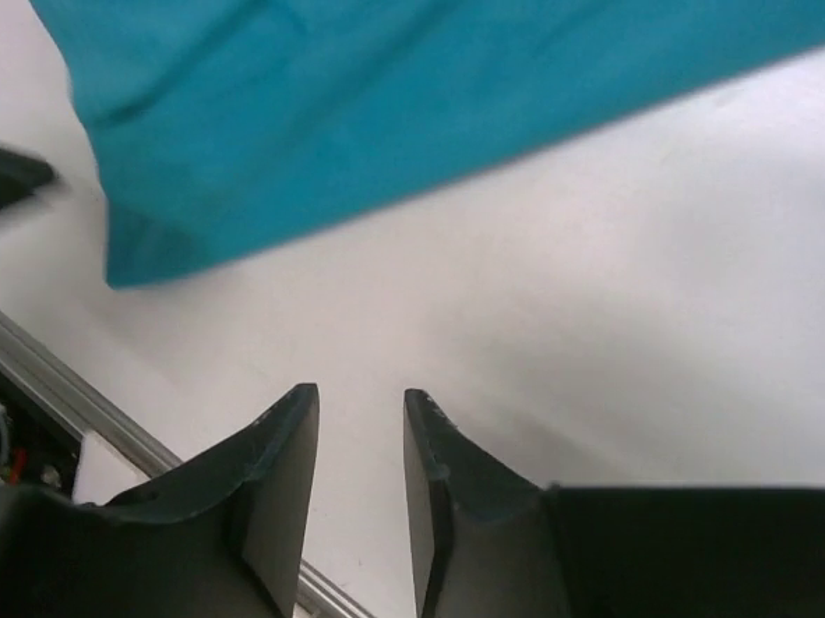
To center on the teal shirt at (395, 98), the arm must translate right.
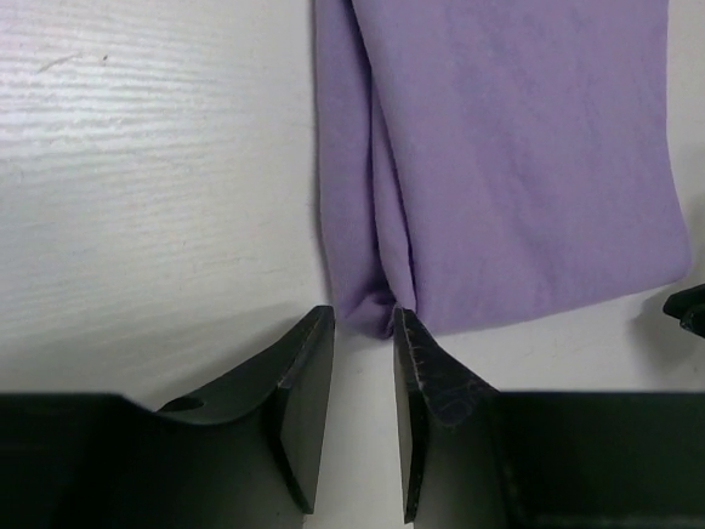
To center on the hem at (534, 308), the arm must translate right.
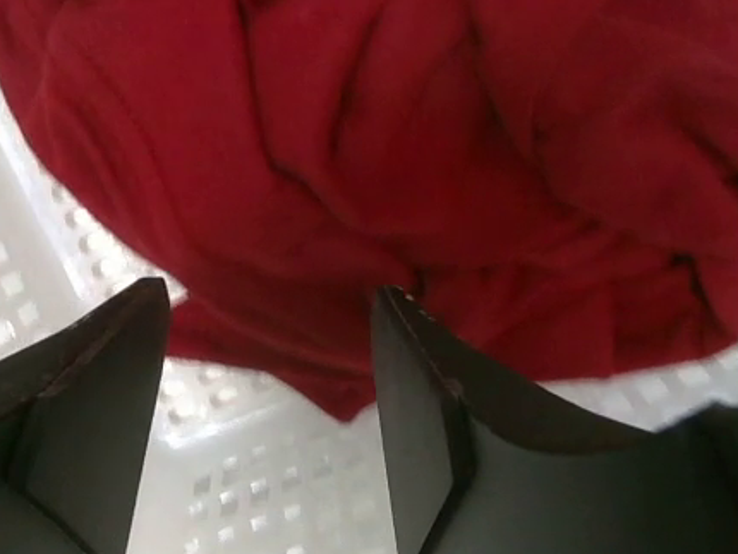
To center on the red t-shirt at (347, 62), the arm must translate right.
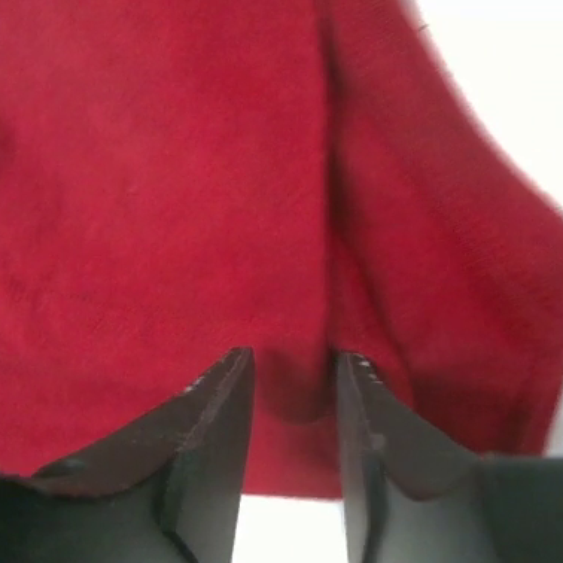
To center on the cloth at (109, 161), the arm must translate left.
